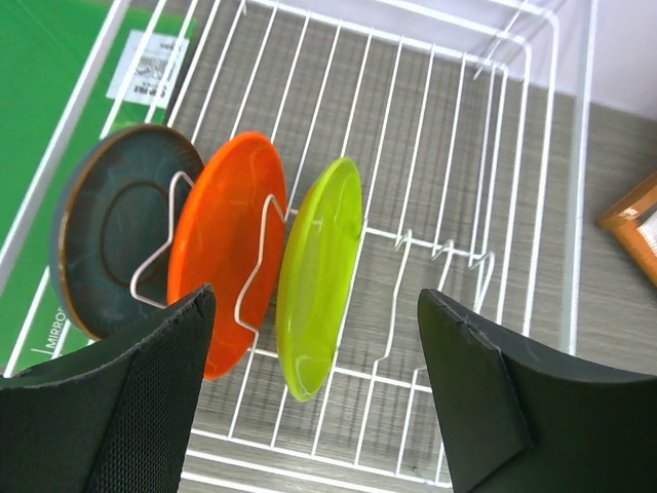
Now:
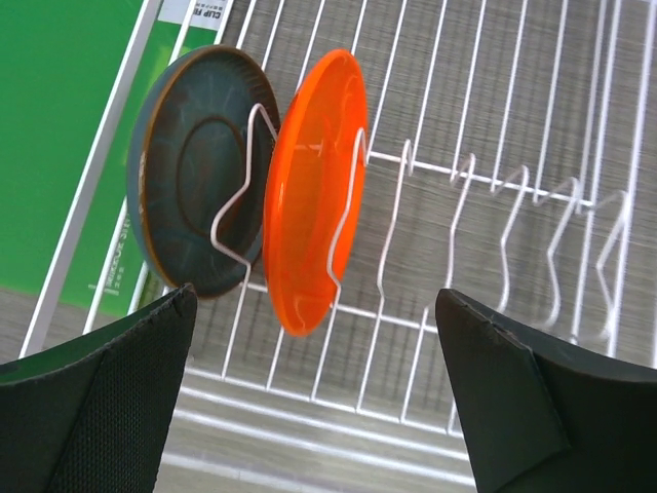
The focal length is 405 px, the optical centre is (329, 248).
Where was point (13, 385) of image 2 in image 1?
on the gripper
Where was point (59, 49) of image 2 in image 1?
out of view
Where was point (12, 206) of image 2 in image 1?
out of view
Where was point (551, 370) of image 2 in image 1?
on the gripper
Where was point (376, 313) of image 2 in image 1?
hidden
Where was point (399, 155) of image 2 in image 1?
hidden
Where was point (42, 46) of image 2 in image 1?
out of view
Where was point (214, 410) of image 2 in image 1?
hidden
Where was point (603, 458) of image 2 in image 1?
on the gripper
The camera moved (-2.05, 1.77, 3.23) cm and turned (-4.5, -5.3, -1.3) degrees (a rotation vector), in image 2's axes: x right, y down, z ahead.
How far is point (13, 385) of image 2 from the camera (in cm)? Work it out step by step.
Match in image 1: it moves with the camera, so can't triangulate
Estimated depth: about 6.2 cm
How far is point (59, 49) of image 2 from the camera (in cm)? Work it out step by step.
Match in image 1: out of view, so can't triangulate
Estimated depth: about 30.7 cm
